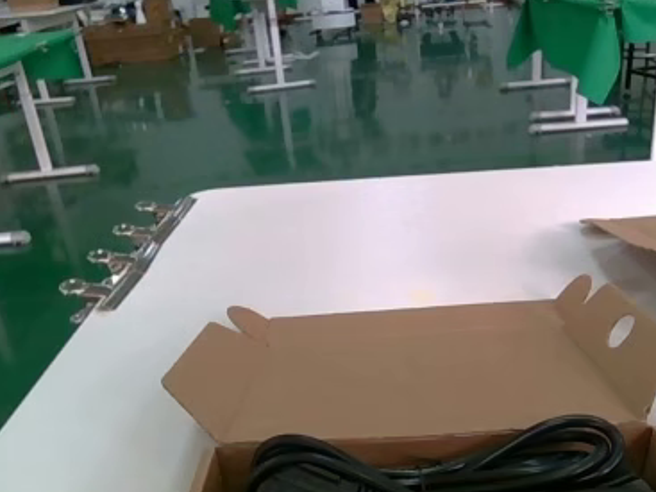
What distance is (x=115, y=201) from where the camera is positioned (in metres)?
3.089

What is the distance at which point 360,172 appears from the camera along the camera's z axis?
10.034ft

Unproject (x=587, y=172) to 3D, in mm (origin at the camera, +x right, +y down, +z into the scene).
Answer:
(300, -85, 804)

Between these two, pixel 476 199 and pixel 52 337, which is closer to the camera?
pixel 476 199

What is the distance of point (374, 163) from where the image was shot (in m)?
3.144

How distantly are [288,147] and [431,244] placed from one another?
289.7 centimetres

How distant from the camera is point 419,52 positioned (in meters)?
5.329

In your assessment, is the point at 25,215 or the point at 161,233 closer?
the point at 161,233

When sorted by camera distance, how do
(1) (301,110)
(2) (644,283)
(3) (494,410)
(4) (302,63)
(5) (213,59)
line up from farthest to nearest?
1. (5) (213,59)
2. (4) (302,63)
3. (1) (301,110)
4. (2) (644,283)
5. (3) (494,410)

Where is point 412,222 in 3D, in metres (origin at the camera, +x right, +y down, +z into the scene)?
(0.088, -0.023, 0.729)

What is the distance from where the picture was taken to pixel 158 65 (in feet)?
19.436

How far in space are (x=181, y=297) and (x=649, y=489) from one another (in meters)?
0.433

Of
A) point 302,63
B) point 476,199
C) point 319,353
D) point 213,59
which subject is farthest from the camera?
point 213,59

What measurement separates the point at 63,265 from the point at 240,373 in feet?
7.340

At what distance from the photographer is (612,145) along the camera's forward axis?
3038 millimetres

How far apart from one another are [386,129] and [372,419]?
3.301 meters

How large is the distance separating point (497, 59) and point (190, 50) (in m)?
2.441

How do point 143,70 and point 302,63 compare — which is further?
point 143,70

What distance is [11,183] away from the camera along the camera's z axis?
3.491 metres

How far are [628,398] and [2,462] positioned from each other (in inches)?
15.16

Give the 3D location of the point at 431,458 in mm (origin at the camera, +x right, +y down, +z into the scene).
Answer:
(56, 114, 367)

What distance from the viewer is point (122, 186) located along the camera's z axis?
325.8cm

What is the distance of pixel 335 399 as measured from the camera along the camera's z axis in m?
0.419
